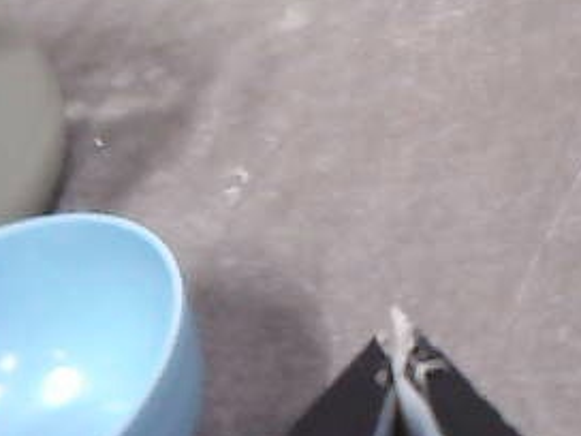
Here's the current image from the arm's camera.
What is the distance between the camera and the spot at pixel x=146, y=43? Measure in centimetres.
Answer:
52.8 cm
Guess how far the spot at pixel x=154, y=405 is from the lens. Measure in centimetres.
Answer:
23.7 cm
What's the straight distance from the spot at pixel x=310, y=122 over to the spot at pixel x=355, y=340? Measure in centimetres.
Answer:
13.4 cm
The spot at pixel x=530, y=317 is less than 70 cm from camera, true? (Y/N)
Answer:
Y
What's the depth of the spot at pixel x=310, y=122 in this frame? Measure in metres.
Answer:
0.412 m
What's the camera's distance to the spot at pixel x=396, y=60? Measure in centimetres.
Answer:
42.8 cm
